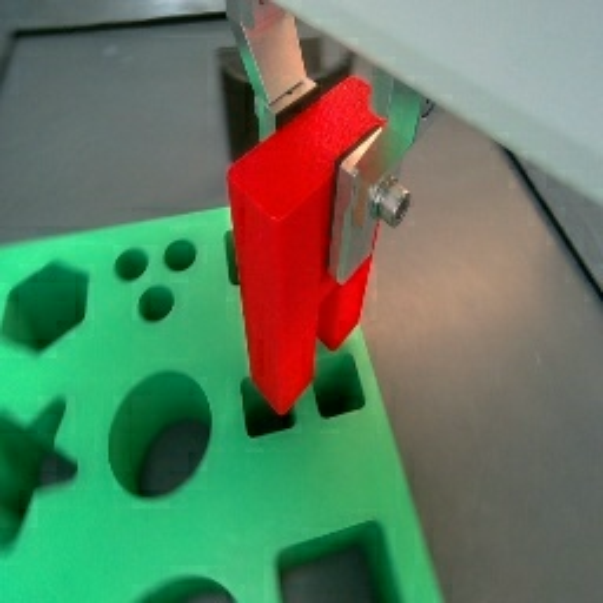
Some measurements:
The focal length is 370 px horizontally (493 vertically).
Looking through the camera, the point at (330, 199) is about 11.6 cm away.
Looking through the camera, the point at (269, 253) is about 11.4 cm away.
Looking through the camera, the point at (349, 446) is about 19.1 cm away.
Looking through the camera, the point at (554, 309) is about 29.7 cm away.
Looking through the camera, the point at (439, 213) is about 34.3 cm away.
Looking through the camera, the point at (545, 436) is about 24.8 cm away.
